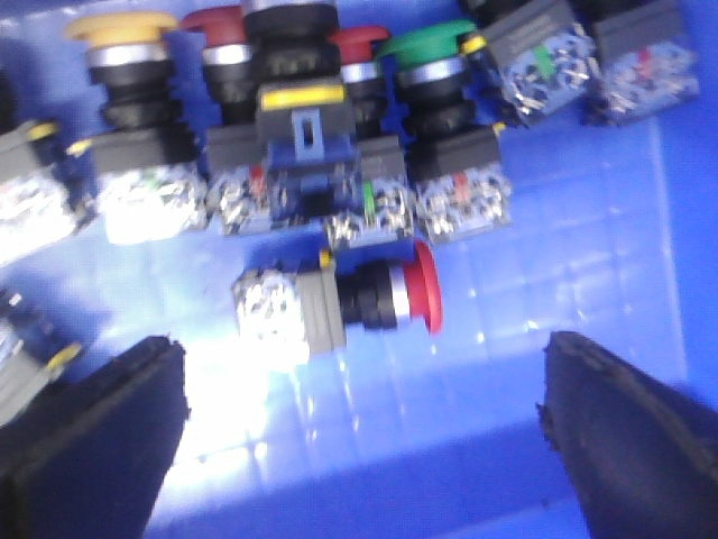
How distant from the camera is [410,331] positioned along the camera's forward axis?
0.25m

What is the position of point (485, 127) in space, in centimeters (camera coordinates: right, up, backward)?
(4.4, 4.2, -19.4)

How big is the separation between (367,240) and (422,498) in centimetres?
13.2

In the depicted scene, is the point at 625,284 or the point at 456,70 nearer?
the point at 456,70

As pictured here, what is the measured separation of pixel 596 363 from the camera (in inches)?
3.62

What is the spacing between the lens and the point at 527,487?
258 millimetres

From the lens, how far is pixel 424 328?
0.811ft

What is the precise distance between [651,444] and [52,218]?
0.19m

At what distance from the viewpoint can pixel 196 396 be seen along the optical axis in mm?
238

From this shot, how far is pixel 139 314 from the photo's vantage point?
0.741 ft

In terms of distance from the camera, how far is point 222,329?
9.20 inches

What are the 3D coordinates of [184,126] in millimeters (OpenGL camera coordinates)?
(-61, 42, -192)

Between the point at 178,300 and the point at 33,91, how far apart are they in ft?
0.31

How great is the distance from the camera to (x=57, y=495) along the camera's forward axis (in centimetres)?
7.2

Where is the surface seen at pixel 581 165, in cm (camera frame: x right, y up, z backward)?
(9.7, 3.6, -24.4)

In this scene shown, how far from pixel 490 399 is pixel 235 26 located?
0.19 m

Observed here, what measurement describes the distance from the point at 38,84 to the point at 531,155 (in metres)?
0.20

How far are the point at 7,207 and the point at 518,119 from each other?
0.18m

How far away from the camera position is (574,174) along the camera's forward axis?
24.5 cm

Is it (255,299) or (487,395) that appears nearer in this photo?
(255,299)

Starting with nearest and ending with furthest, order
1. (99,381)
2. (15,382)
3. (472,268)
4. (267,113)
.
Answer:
(99,381)
(267,113)
(15,382)
(472,268)

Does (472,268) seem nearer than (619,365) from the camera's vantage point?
No

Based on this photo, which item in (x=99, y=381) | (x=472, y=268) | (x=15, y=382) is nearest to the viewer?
(x=99, y=381)
